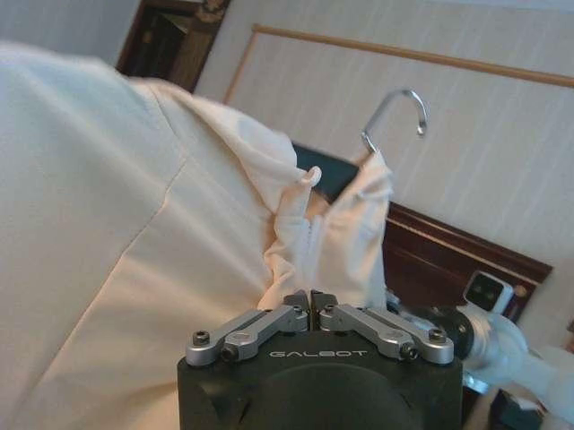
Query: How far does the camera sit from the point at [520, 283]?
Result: 1.52 m
